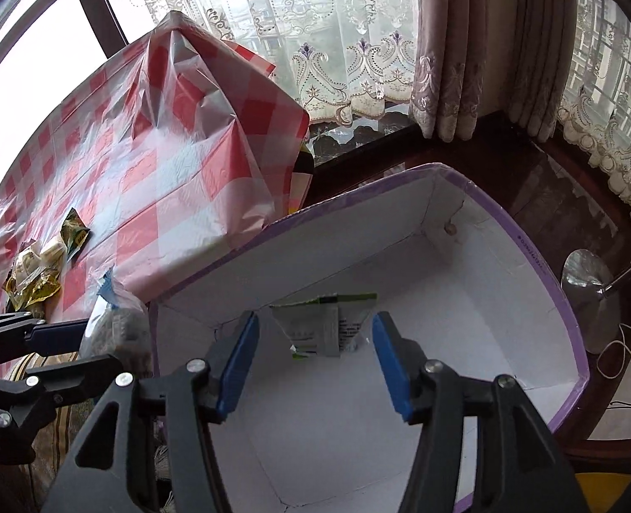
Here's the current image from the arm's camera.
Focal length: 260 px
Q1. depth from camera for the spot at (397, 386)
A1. Approximately 7.7 centimeters.

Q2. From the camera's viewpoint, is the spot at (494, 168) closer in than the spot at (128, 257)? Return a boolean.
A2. False

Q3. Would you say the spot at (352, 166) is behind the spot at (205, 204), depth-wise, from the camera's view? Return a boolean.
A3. True

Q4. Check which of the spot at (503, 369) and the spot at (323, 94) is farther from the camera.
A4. The spot at (323, 94).

